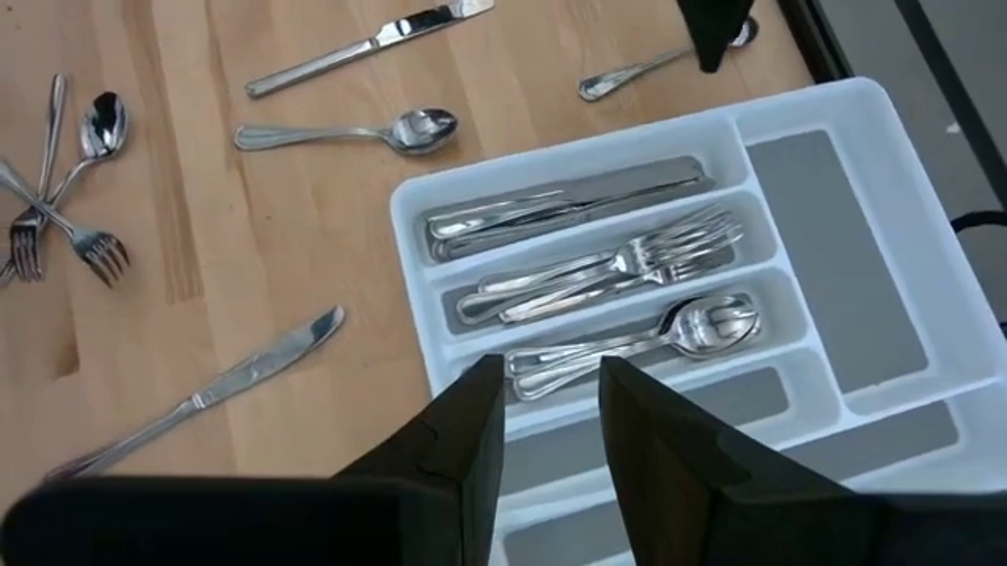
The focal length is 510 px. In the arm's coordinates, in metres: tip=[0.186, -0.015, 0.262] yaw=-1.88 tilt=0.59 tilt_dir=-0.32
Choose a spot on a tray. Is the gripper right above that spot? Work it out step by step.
Tray: pixel (881, 143)
Going straight down, the gripper lands at: (520, 397)
Error right in the image ≈ 0.284 m
Error up in the image ≈ 0.193 m
Image right, in the arm's axes = (cos(yaw), sin(yaw)) = (cos(-1.88), sin(-1.88)) = (-0.304, -0.953)
Image up, in the arm's axes = (-sin(yaw), cos(yaw)) = (0.953, -0.304)
Move = error right · image right + error up · image up = 0.284 · (-0.304, -0.953) + 0.193 · (0.953, -0.304) = (0.098, -0.329) m
New position = tip + move = (0.186, -0.015) + (0.098, -0.329) = (0.284, -0.344) m
Distance to move = √(0.098² + (-0.329)²) = 0.343 m
Lined up (within 0.02 m)? 0.343 ≥ 0.02, so no
